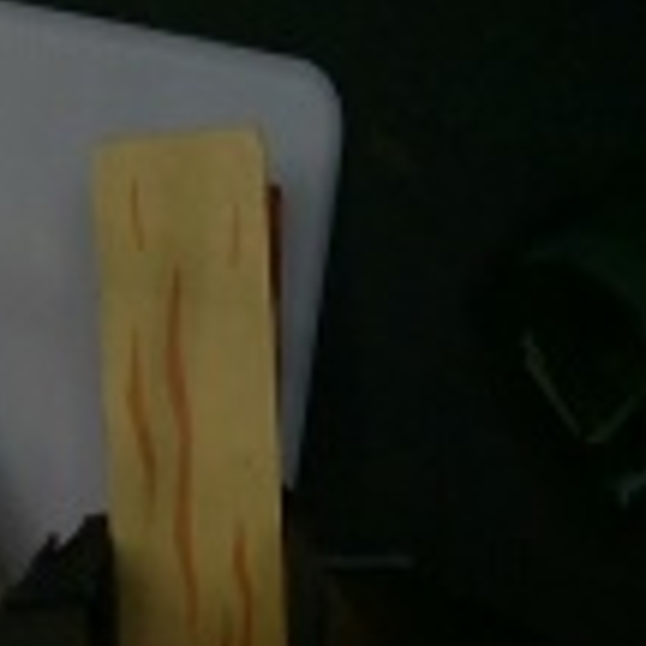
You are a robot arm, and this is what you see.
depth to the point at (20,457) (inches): 6
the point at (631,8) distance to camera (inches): 7
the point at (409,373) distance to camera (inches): 7
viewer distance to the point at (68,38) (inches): 6
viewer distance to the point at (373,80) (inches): 7
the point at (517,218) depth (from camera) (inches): 7
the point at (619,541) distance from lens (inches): 7
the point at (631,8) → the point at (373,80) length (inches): 2
